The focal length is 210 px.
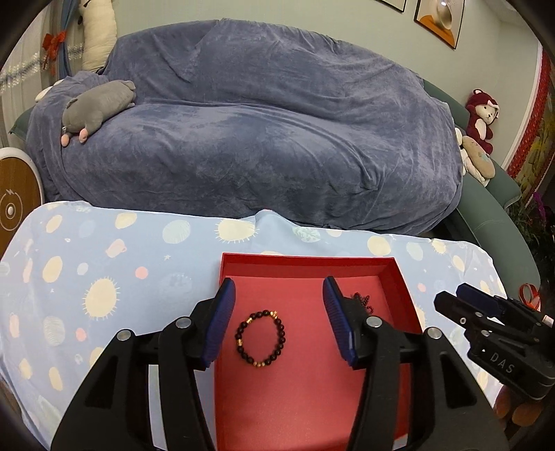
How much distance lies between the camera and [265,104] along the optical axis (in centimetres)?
89.1

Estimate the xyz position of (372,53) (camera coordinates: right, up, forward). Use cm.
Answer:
(59.7, 109.0, 92.5)

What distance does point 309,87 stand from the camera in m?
0.875

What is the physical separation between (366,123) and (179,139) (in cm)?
87.1

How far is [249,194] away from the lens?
2.452 feet

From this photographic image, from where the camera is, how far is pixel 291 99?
886 mm

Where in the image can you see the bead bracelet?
[261,338]

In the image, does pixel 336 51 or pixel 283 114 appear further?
pixel 336 51

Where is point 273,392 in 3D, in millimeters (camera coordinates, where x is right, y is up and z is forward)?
(-5, -177, 176)

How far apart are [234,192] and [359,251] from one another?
517 mm

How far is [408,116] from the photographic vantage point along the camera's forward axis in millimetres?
905

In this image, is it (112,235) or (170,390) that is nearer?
(170,390)

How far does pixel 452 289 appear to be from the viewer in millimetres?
308

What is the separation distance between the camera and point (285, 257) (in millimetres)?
249

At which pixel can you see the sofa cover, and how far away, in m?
[264,132], 0.700 m

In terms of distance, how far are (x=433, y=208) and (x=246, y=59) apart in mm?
1180

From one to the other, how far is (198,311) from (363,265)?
0.816 ft

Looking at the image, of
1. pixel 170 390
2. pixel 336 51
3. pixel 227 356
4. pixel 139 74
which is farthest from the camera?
pixel 336 51

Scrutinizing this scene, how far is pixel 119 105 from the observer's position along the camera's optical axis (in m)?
0.667
